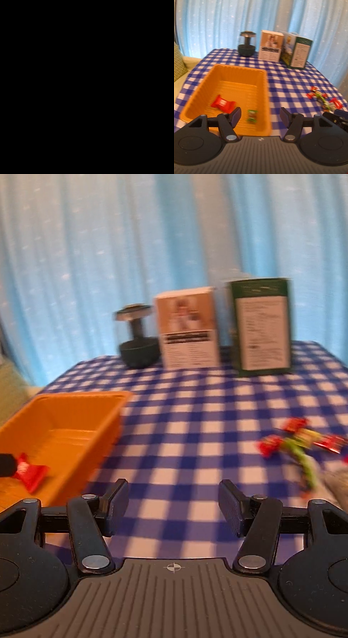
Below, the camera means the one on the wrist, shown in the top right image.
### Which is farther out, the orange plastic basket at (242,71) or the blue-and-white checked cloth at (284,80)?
the blue-and-white checked cloth

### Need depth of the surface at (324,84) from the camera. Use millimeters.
approx. 506 mm

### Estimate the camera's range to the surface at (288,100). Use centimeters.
approx. 36.5 cm

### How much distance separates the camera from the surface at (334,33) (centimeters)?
approx. 63.3 cm

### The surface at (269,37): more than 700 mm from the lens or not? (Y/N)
N

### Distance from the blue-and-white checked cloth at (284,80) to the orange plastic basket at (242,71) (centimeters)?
approx. 21.1 cm

